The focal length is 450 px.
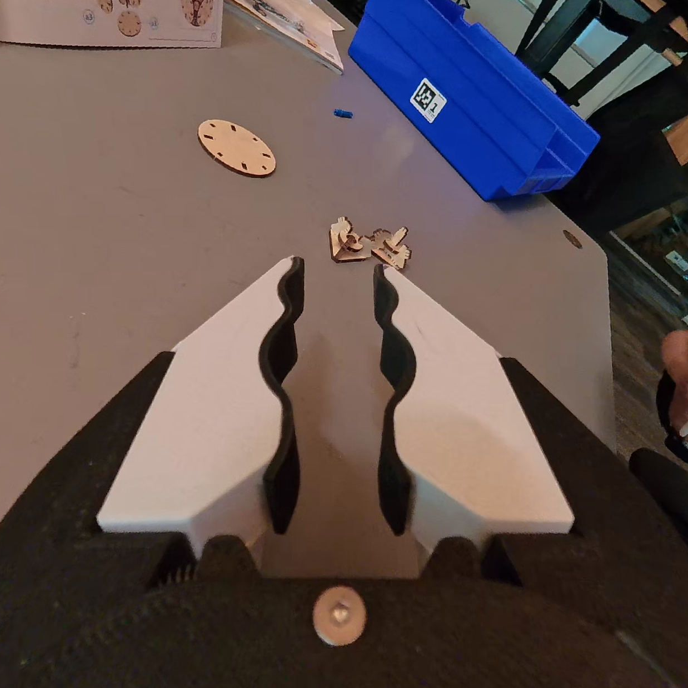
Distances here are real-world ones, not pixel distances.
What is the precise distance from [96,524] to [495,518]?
57mm

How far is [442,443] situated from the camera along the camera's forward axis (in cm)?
7.7

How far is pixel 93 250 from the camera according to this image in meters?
0.190

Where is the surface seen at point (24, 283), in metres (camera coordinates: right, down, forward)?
(-0.119, -0.023, 0.167)

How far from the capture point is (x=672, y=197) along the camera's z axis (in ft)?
7.143

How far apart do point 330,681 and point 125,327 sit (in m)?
0.162

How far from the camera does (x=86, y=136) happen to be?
224 millimetres

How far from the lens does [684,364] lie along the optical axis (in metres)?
0.273

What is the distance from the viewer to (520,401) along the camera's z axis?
3.33 inches

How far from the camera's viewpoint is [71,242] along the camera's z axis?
187 mm

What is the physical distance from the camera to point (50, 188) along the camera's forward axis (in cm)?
19.6

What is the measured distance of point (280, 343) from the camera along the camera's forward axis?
0.323ft

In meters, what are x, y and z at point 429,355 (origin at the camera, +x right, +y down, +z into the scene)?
(0.018, 0.002, 0.095)

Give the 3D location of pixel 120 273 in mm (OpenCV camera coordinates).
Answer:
(-96, -31, 191)
